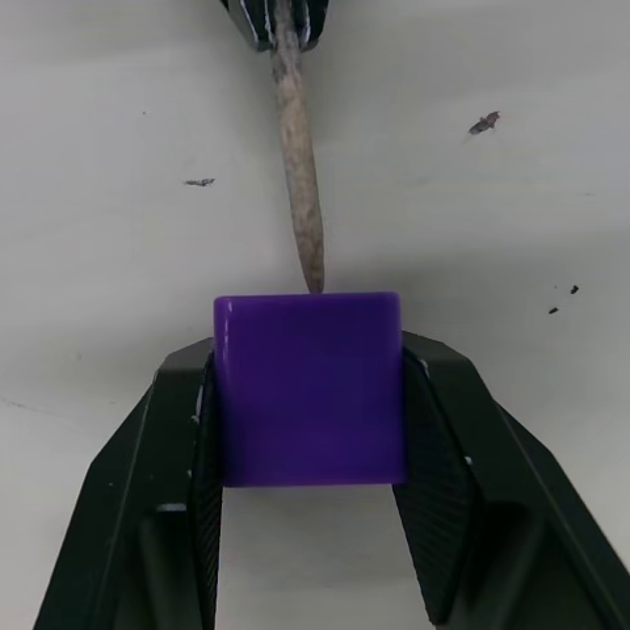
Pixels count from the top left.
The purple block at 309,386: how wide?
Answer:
I'd estimate 2.7 centimeters.
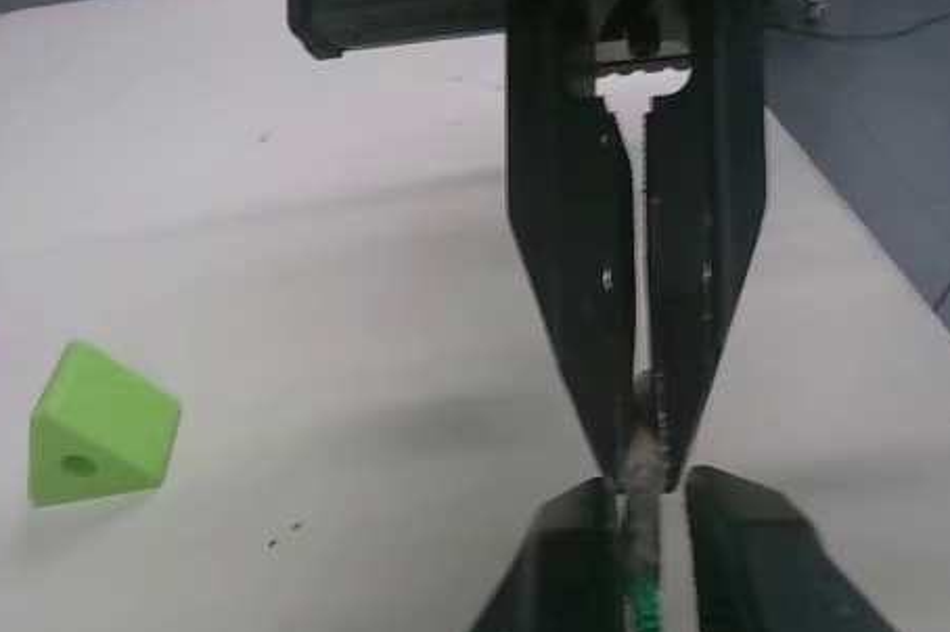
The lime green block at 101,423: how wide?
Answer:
I'd estimate 3.5 centimeters.
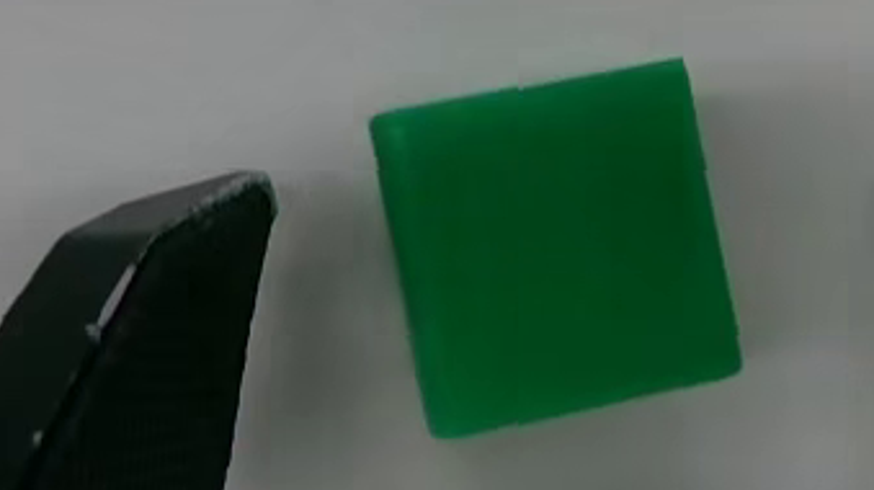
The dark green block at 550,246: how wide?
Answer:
I'd estimate 2.9 centimeters.
